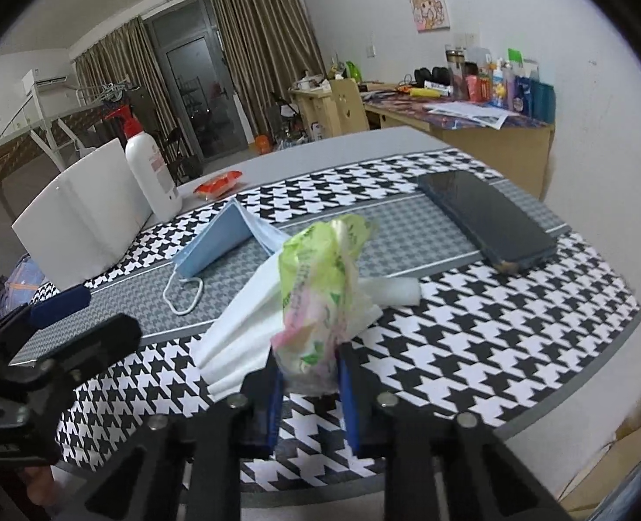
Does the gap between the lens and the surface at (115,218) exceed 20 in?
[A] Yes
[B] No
B
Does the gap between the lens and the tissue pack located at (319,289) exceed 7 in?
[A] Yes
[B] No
B
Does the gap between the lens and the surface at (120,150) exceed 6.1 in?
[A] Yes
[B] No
A
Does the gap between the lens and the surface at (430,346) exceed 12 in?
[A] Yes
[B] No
B
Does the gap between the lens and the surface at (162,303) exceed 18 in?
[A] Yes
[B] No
B
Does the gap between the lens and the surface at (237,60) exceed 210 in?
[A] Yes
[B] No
B
